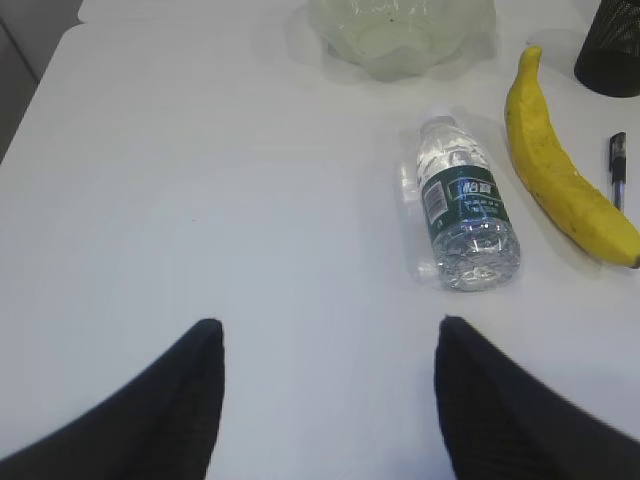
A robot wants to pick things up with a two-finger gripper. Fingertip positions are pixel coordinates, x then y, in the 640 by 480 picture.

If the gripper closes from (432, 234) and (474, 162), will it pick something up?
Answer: No

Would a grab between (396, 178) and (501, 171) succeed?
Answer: Yes

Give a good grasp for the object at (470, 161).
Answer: [[399, 196], [510, 196]]

